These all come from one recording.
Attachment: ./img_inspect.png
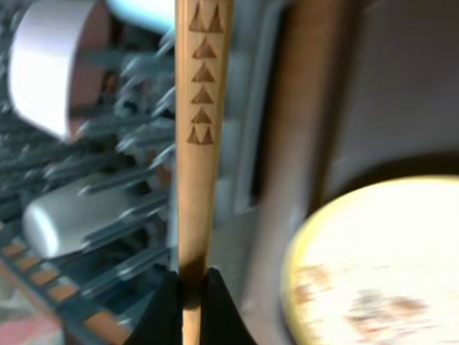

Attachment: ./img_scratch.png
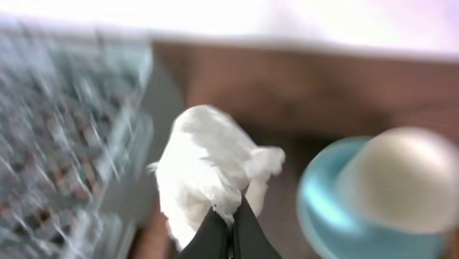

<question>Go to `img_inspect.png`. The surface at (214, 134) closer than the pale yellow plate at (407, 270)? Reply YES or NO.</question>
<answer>YES</answer>
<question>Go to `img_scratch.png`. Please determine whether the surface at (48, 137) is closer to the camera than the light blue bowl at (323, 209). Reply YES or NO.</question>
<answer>NO</answer>
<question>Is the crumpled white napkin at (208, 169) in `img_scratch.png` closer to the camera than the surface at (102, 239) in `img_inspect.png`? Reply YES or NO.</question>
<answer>YES</answer>
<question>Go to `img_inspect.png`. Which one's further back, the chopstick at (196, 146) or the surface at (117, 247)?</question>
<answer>surface at (117, 247)</answer>
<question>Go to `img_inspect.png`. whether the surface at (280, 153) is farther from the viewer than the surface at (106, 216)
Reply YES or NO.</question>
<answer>NO</answer>
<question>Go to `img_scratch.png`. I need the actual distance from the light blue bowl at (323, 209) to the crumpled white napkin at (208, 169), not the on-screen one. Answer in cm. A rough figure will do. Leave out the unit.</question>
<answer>16</answer>
